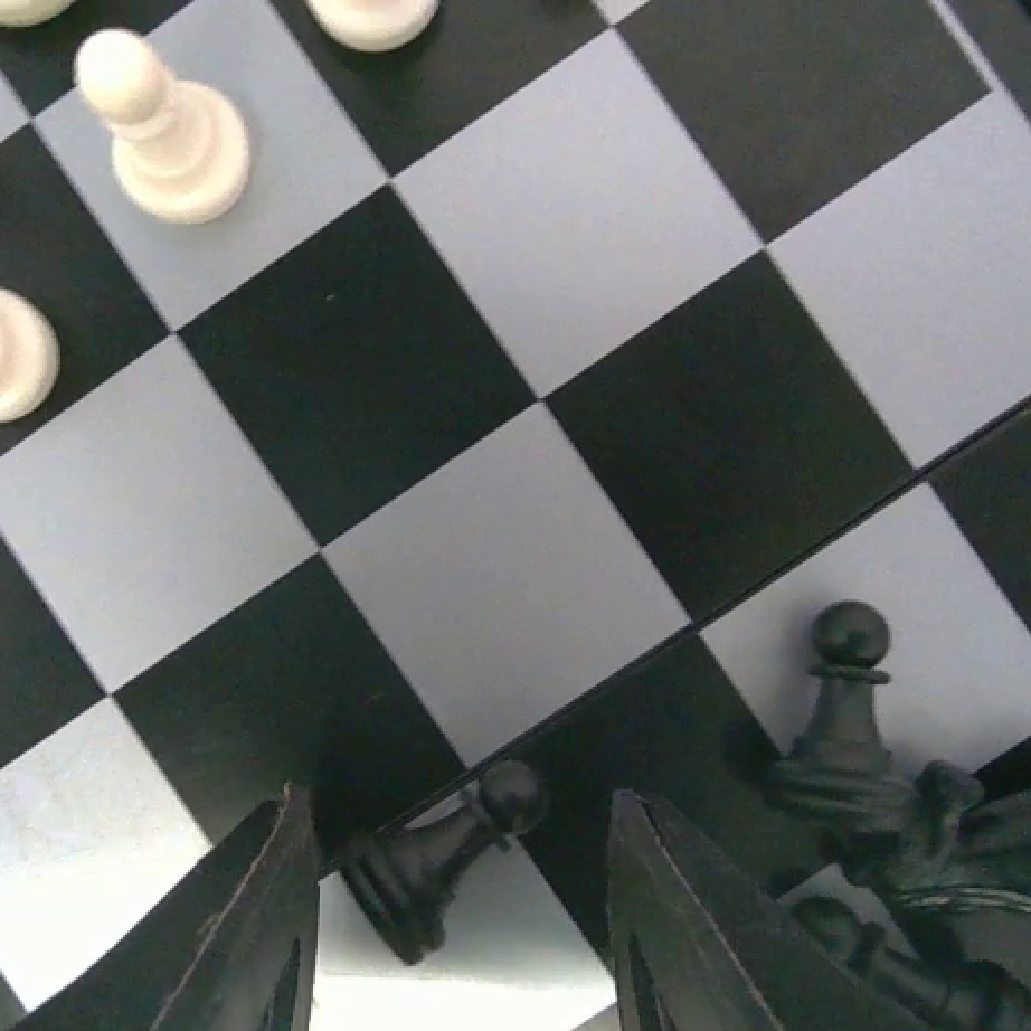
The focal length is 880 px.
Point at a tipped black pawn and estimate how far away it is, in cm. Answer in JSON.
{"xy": [441, 857], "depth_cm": 9.7}
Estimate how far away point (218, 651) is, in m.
0.10
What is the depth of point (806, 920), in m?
0.10
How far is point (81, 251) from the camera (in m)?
0.10
